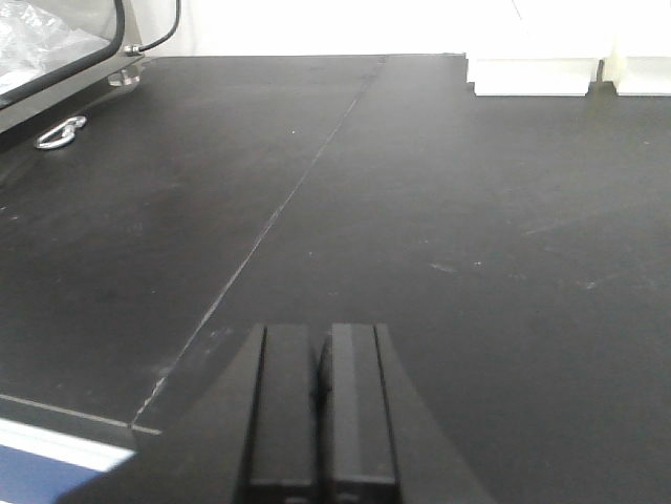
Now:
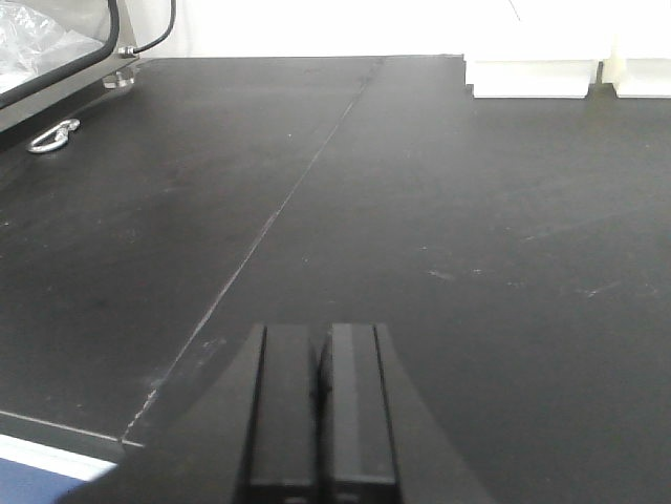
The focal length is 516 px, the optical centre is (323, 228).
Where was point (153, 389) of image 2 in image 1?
[161, 376]
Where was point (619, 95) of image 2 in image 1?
[619, 92]
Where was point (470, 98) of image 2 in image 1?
[471, 96]
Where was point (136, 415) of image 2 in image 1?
[145, 402]
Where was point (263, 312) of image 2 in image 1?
[268, 303]
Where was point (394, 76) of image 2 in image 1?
[397, 74]
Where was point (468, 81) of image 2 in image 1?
[469, 79]
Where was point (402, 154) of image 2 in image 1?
[404, 151]
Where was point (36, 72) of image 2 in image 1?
[43, 70]
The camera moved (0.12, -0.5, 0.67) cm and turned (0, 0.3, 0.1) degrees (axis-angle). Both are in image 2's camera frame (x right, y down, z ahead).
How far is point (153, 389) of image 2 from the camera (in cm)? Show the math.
Match in image 1: (161, 376)
Lens distortion: small
Corrected for the turn = (161, 376) rotated by (0, -0.3, -0.1) degrees = (158, 377)
Parallax in y = 377 - 389 = -12 px
Pixels from centre = 377 - 228 = 149 px
Depth = (focal length * move down - pixels from centre * move ahead) / parallax = (516 * (-0.5) - 149 * 0.67) / (-12) = (-258 - 99.83) / (-12) = -357.83 / (-12) = 29.8 cm
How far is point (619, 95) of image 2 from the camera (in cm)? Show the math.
Match in image 1: (619, 92)
Lens distortion: small
Corrected for the turn = (619, 92) rotated by (0, -0.3, -0.1) degrees = (615, 92)
Parallax in x = 615 - 619 = -4 px, too small to triangulate
Estimated depth ≈ 61.5 cm
